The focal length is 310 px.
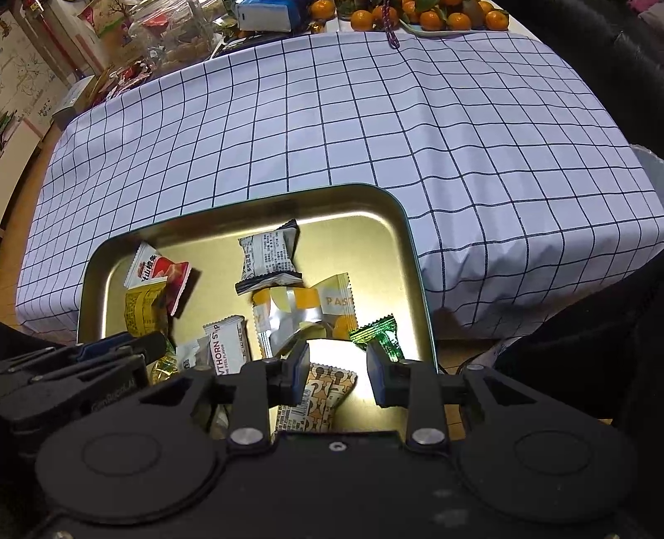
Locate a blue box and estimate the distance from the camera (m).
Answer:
(270,13), 0.356 m

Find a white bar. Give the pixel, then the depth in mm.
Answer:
(228, 344), 217 mm

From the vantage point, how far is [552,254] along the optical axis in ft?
0.75

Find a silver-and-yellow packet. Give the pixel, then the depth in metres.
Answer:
(302, 307), 0.217 metres

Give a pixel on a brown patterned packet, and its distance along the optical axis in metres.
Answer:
(319, 398), 0.188 metres

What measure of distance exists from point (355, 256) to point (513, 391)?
182mm

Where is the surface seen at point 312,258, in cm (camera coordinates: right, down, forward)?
(-2.1, -1.1, 24.7)

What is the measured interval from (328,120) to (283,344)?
0.25m

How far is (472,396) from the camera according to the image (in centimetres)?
7.2

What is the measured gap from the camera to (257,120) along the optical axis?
336 mm

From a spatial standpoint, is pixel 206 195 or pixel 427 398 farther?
pixel 206 195

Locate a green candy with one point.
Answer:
(380, 333)

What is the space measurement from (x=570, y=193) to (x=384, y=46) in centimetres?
32.9

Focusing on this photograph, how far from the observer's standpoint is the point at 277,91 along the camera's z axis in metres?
0.36

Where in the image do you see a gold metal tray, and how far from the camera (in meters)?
(404, 231), 0.223 meters

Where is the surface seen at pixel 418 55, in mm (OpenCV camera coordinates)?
(110, -300, 343)

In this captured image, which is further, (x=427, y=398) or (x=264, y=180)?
(x=264, y=180)

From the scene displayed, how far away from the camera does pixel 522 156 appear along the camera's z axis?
0.855 ft

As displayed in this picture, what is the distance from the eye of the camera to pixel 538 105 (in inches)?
11.30

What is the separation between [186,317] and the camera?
24.1 cm

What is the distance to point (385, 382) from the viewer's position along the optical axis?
8.9 cm

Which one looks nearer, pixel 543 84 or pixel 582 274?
pixel 582 274

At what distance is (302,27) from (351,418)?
1.820 ft
